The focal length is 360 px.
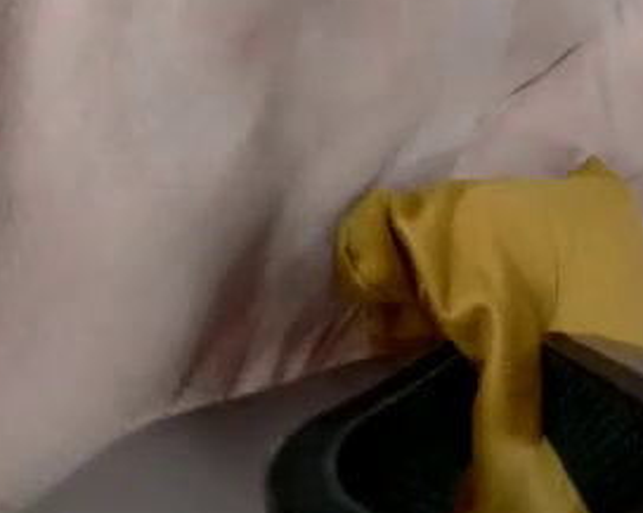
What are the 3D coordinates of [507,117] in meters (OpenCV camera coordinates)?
(0.099, -0.076, 0.169)

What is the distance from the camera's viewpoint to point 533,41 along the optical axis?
5.42 inches

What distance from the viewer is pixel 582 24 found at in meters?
0.134

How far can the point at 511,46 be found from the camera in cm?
13.7

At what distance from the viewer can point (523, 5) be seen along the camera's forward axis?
120 millimetres

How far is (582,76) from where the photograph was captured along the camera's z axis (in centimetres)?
15.4

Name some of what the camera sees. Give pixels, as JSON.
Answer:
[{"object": "pink chair", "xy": [209, 17]}, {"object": "yellow pillow", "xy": [516, 256]}]

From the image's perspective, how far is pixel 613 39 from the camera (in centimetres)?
14.0

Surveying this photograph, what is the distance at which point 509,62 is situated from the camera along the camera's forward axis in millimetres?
145

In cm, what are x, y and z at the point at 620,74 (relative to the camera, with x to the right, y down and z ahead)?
(18.0, -11.1, 14.8)

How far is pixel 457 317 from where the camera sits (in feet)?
0.346
